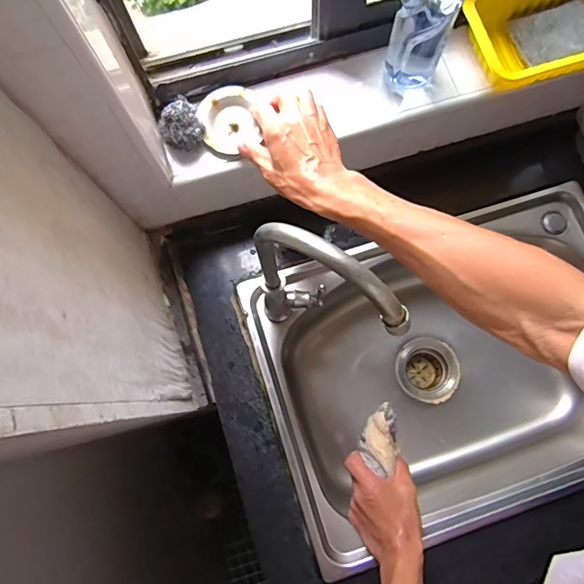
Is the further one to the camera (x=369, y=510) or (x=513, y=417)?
(x=513, y=417)

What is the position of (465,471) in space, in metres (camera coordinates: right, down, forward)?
(0.275, 0.285, 0.701)

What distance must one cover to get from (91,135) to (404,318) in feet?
1.054

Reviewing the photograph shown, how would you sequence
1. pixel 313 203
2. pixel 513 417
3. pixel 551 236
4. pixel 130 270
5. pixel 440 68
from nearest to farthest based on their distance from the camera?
1. pixel 313 203
2. pixel 130 270
3. pixel 440 68
4. pixel 551 236
5. pixel 513 417

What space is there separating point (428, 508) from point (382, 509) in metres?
0.160

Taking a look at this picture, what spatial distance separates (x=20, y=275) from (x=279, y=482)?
446 mm

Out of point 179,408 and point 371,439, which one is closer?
point 179,408

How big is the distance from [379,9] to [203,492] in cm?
114.5

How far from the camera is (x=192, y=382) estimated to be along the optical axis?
590 millimetres

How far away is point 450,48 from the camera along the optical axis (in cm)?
57.0

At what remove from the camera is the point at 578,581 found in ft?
1.149

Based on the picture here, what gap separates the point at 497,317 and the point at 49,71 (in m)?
0.386

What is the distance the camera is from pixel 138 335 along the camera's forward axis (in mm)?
454

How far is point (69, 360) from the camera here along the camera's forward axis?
0.304m

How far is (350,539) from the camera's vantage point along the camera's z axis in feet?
1.945

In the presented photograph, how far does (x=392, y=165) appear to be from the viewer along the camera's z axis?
0.684 m

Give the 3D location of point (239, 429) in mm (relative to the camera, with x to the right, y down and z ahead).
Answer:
(-72, 189, 619)

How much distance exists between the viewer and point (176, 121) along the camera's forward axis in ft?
1.667

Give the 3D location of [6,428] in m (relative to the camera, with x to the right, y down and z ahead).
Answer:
(-0.138, 0.066, 0.222)

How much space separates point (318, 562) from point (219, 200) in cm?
49.0

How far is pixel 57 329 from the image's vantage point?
300mm

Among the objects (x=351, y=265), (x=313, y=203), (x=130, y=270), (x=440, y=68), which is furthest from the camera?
(x=440, y=68)
